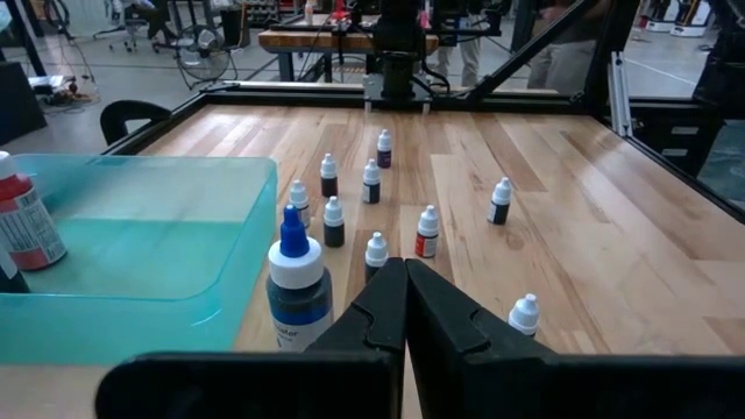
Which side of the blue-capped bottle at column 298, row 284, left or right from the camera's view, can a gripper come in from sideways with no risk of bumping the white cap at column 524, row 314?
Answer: Left
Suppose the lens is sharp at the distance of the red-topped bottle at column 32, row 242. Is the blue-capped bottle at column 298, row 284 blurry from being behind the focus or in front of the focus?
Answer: In front of the focus
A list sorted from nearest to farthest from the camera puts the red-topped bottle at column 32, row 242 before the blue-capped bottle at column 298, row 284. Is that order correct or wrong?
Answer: Wrong
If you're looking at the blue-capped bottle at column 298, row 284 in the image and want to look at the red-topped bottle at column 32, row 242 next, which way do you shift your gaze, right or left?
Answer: Left
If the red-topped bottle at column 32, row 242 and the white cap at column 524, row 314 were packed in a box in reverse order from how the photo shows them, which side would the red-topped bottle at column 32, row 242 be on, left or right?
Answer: Right
